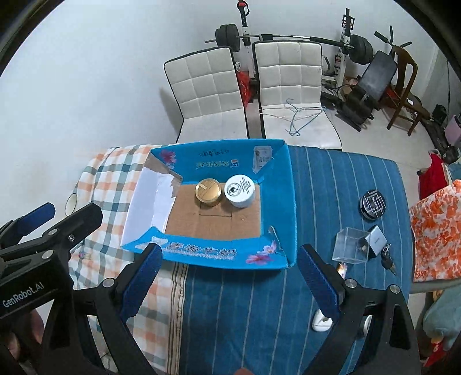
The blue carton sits 34.1 centimeters from the camera.
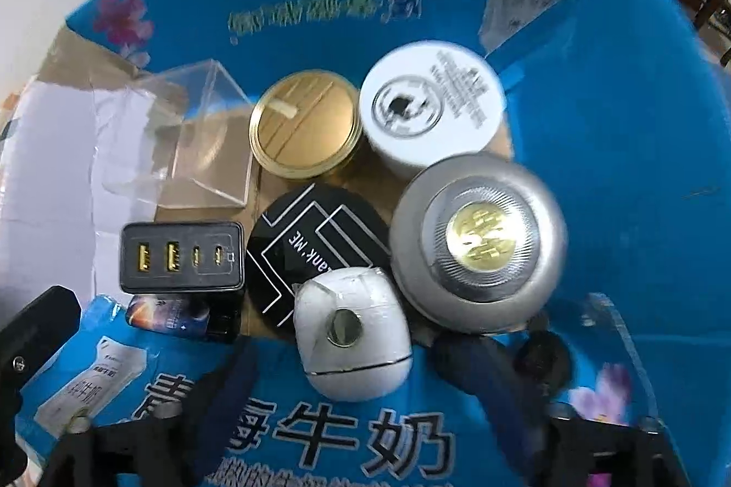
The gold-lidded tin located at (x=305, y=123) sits 16.3 centimeters from the camera.
